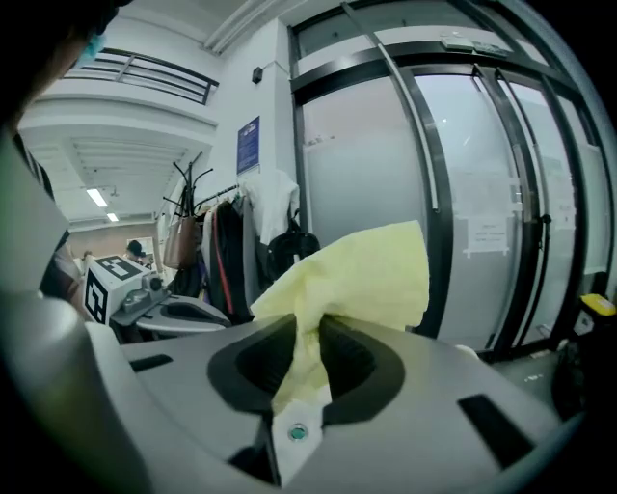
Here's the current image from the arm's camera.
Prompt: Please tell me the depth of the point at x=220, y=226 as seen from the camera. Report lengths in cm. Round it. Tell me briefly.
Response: Roughly 76 cm.

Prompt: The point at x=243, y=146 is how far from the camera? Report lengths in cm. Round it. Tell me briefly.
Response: 107 cm from the camera.

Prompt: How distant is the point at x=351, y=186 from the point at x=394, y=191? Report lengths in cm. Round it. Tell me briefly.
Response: That's roughly 32 cm.

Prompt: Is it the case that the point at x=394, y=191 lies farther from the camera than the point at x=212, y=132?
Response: no

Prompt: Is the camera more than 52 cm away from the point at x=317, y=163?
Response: yes

